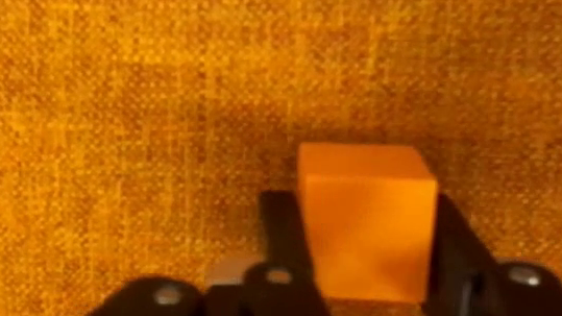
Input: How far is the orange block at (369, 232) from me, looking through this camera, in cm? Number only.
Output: 14.6
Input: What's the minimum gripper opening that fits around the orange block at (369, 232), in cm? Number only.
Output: 2.5
